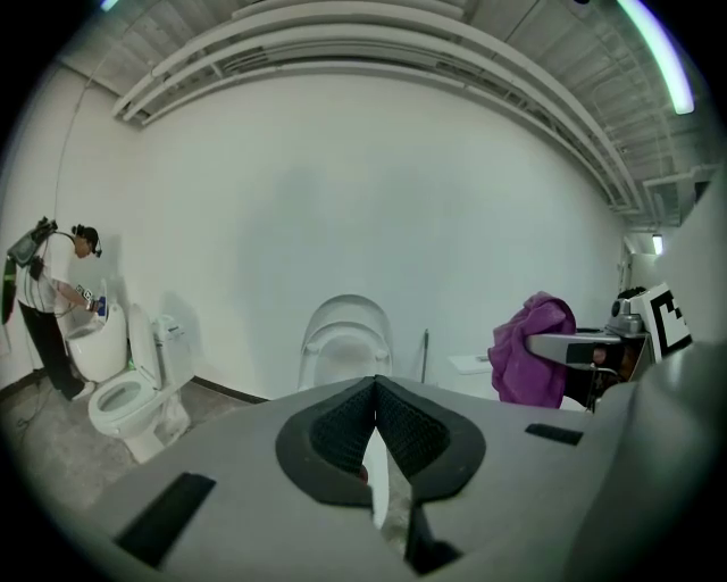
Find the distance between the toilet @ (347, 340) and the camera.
Somewhere near 685 millimetres.

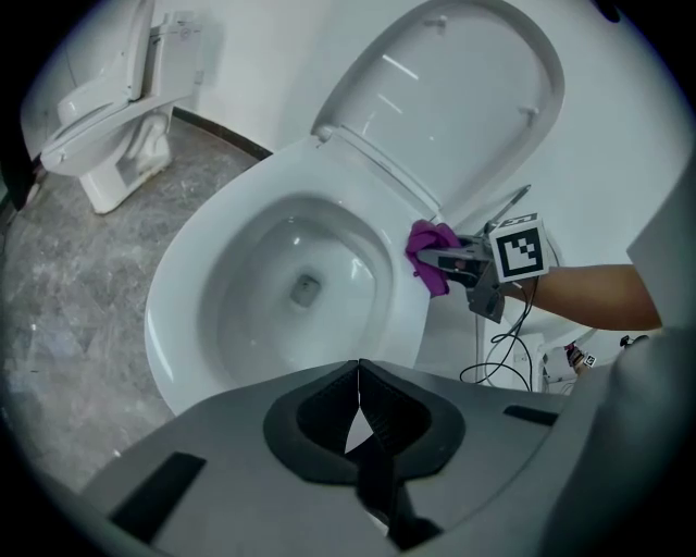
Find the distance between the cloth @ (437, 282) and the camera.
Somewhere near 277 millimetres.

